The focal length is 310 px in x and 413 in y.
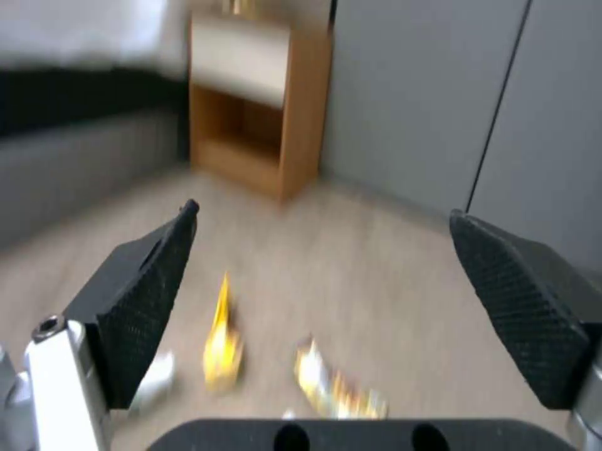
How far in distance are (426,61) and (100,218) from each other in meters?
1.02

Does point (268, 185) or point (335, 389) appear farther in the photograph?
point (268, 185)

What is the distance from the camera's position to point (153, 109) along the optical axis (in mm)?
986

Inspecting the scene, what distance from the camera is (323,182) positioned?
1205 mm

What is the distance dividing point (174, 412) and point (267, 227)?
1.616ft

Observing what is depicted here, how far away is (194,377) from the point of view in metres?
0.51

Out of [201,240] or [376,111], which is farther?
[376,111]

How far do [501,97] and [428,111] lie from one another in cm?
20.5

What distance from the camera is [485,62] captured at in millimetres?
896

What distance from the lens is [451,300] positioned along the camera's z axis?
2.501ft

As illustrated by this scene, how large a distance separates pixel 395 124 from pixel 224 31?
1.967 feet

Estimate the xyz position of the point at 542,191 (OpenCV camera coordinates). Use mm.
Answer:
(729, -81, 916)

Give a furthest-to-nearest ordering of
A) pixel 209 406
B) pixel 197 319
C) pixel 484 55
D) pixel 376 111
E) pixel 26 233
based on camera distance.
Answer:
pixel 376 111, pixel 484 55, pixel 26 233, pixel 197 319, pixel 209 406

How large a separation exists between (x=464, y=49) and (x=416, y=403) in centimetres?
79.3

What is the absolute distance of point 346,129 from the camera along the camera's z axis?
1.15 m

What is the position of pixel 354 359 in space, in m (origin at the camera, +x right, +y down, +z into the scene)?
(0.102, 0.189, 0.585)

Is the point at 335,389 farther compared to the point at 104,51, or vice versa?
the point at 104,51

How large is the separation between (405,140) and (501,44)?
1.095 feet

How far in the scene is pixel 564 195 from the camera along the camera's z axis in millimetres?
891

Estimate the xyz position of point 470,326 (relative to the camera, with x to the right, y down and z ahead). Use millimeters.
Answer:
(389, 170, 698)

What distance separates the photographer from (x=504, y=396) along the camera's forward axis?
1.842 feet

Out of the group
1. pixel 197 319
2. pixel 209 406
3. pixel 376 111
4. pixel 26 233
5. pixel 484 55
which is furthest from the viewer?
pixel 376 111

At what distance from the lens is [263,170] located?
3.347 feet
